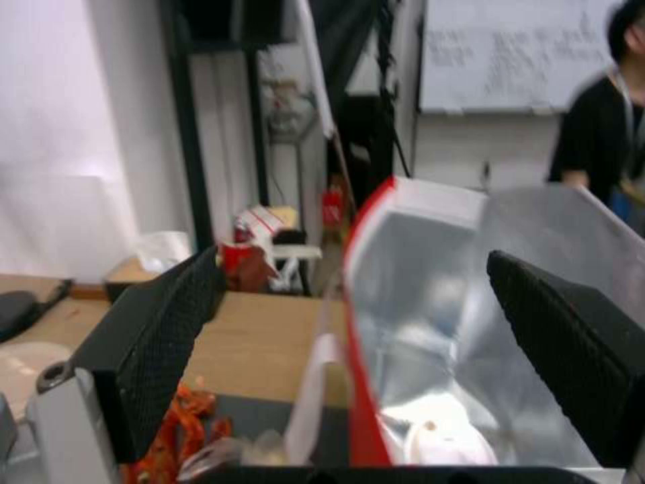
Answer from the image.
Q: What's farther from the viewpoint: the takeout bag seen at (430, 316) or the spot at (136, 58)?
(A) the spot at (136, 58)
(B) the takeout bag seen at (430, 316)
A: (A) the spot at (136, 58)
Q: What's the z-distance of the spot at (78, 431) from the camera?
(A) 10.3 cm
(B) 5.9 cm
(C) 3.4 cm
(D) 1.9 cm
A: (B) 5.9 cm
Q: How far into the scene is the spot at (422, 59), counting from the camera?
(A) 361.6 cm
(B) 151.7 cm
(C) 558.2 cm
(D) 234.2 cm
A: (D) 234.2 cm
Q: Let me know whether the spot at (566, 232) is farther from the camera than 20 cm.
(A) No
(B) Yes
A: (B) Yes
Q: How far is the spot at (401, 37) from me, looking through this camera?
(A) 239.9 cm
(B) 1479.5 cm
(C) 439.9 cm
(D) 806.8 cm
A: (A) 239.9 cm
